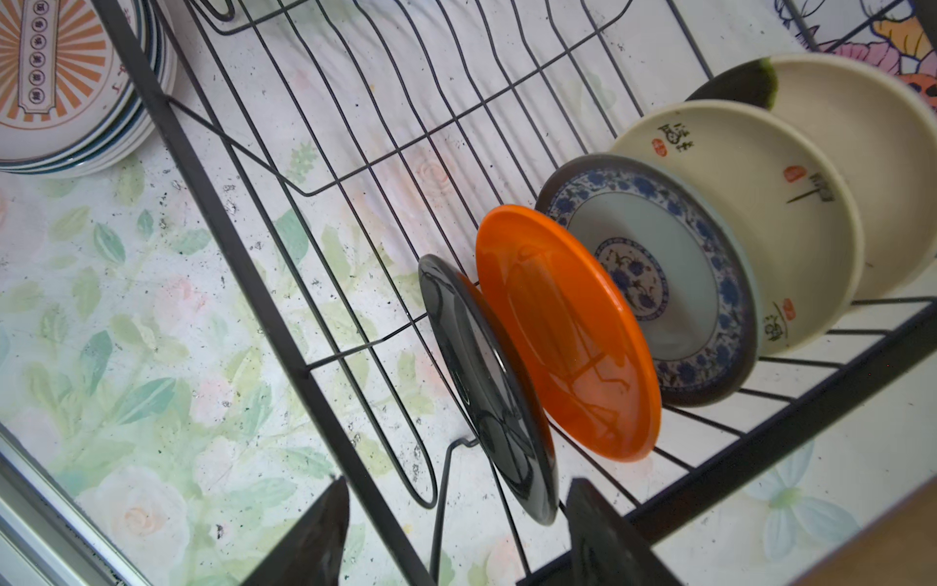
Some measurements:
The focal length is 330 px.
Distance from the claw tips to the orange plate at (x=567, y=335) is estimated at five inches.
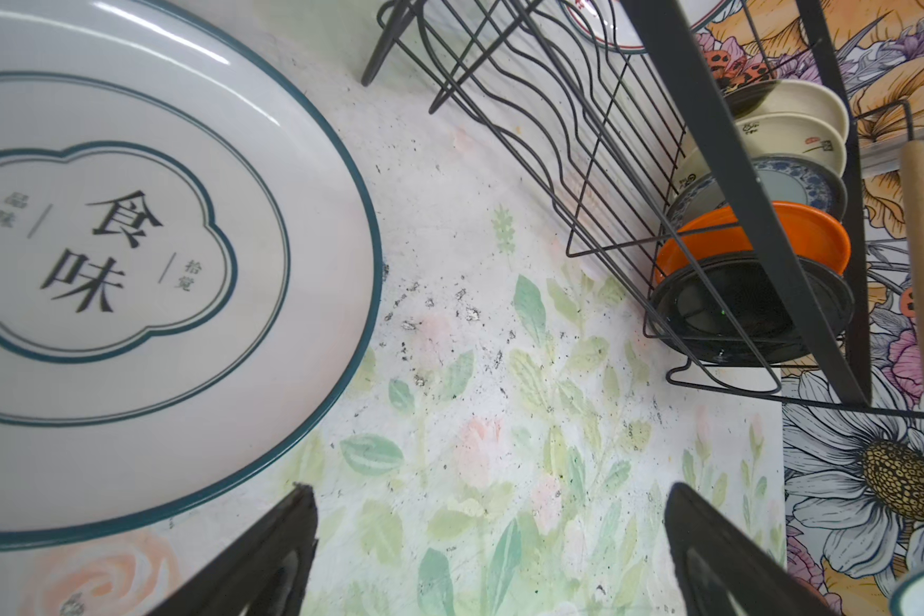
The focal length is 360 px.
Distance from the claw tips to the matching plate at (x=164, y=246) is estimated at six inches.
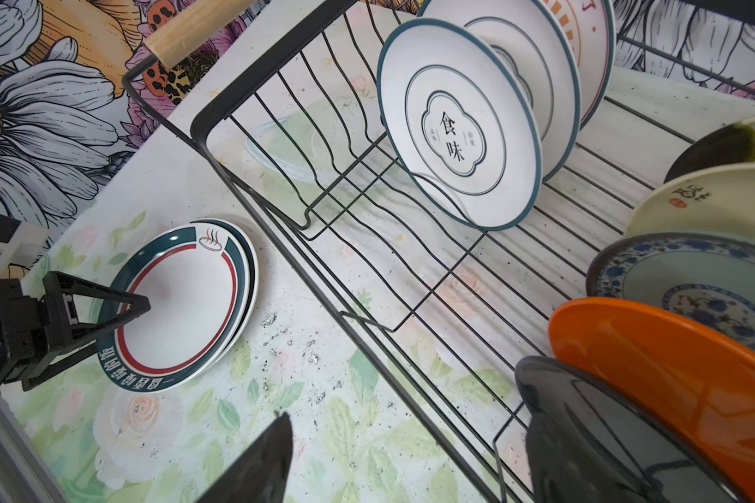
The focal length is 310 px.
Distance from the claw tips to the wooden handle at (x=216, y=10) is estimated at eleven inches.
